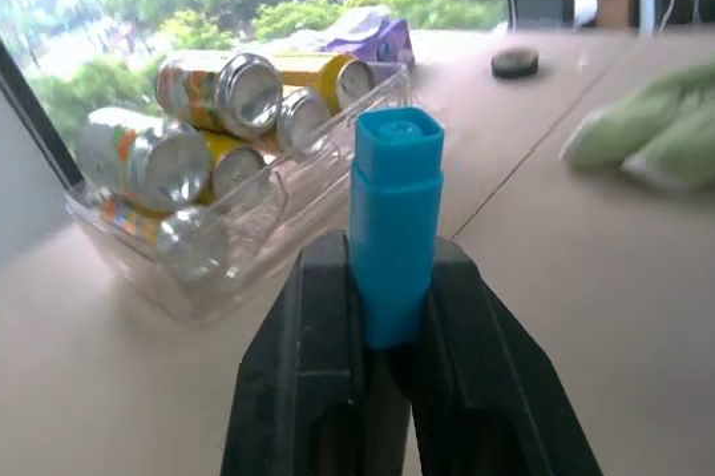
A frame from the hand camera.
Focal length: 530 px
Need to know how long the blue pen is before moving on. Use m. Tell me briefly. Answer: Along its longest axis, the blue pen measures 0.034 m.
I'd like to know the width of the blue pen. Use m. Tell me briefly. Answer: From the image, the width of the blue pen is estimated at 0.011 m.
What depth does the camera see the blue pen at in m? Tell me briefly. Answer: From the lens, the blue pen is about 0.066 m away.
